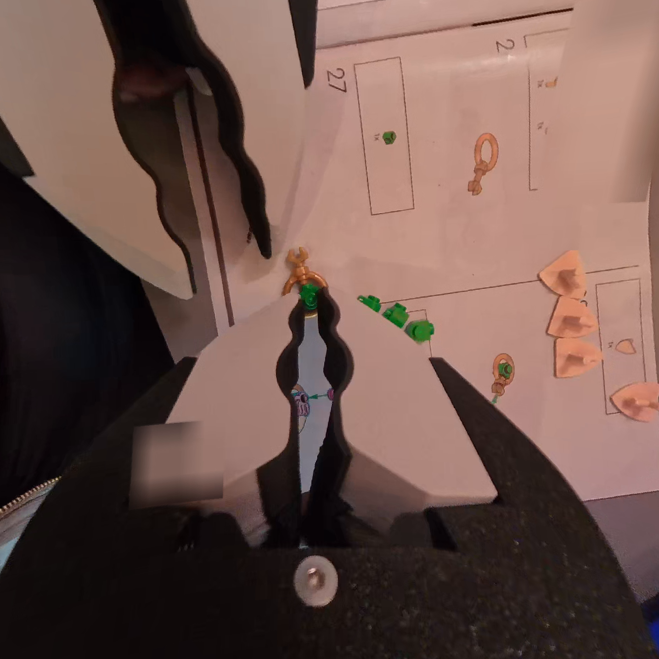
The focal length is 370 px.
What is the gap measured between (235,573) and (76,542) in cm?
2.7

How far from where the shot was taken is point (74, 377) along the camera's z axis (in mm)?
232

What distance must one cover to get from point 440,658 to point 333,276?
123 mm

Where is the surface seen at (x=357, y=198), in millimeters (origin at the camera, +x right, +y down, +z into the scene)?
(11, -52, 147)

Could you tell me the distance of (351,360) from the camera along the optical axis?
0.308 feet

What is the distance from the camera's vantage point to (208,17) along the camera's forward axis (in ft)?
0.280

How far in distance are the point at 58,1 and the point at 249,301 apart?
0.098 m

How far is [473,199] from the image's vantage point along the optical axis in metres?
0.148

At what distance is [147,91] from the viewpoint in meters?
0.124

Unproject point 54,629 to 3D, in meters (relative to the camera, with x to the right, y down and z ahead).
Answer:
(-0.033, 0.036, 0.044)

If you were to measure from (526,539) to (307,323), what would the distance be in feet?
0.351

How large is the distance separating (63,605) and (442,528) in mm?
56

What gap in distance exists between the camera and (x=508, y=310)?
0.153 meters

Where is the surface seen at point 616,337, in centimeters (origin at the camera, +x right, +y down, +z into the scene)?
(11.7, 0.3, 15.5)

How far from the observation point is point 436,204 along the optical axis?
14.8cm

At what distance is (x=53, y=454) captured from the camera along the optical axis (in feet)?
0.760

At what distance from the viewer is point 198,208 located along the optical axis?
146 millimetres
